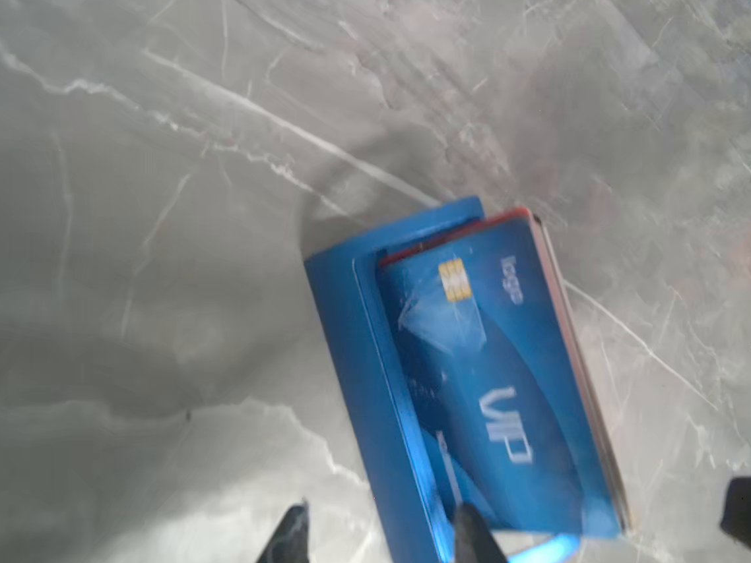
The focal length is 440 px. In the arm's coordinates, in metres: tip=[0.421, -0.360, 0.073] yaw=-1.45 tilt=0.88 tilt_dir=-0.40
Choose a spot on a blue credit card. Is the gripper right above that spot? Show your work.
Blue credit card: at (473, 296)
Spot straight below the gripper: (306, 486)
Offset right in the image ≈ 0.030 m
Offset up in the image ≈ 0.052 m
Image right, in the arm's axes = (cos(yaw), sin(yaw)) = (cos(-1.45), sin(-1.45)) = (0.121, -0.993)
Image up, in the arm's axes = (-sin(yaw), cos(yaw)) = (0.993, 0.121)
Move = offset right × image right + offset up × image up = 0.030 × (0.121, -0.993) + 0.052 × (0.993, 0.121) = (0.055, -0.023) m
Target = tip + move = (0.421, -0.360) + (0.055, -0.023) = (0.476, -0.383) m
Length of the move = √(0.055² + (-0.023)²) = 0.060 m
Lined up (within 0.02 m)? 0.060 ≥ 0.02, so no
